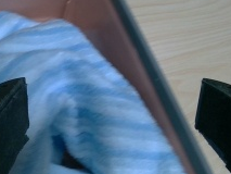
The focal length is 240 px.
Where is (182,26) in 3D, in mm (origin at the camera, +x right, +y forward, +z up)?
(92, 331, 83)

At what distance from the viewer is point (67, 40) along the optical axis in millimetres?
186

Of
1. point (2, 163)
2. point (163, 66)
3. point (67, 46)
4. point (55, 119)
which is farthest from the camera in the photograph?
point (163, 66)

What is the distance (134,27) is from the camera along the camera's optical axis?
0.180m

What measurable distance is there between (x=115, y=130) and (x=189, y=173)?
0.055 m

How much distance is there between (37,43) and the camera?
0.177 meters

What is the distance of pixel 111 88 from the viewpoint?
0.160 m

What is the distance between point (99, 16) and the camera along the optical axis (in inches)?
8.34

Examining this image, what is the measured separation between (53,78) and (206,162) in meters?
0.113

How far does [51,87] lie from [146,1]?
22.3 cm

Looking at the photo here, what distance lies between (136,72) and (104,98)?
1.56 inches

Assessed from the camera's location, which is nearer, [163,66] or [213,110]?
[213,110]

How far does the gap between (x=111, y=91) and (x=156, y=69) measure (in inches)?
1.51

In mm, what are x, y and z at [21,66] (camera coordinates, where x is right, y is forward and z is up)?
(-67, 162, 14)

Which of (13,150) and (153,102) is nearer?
(13,150)

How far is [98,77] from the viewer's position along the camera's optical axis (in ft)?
0.534

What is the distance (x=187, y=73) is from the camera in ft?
0.988

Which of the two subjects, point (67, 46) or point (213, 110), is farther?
point (67, 46)

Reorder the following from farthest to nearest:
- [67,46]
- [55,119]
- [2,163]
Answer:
[67,46] → [55,119] → [2,163]

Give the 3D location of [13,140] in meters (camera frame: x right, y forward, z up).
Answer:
(-0.036, 0.081, -0.019)

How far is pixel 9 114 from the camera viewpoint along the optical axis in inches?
3.01

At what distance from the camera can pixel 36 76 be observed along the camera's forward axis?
0.158 m

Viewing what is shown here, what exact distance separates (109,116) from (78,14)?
13.7 cm
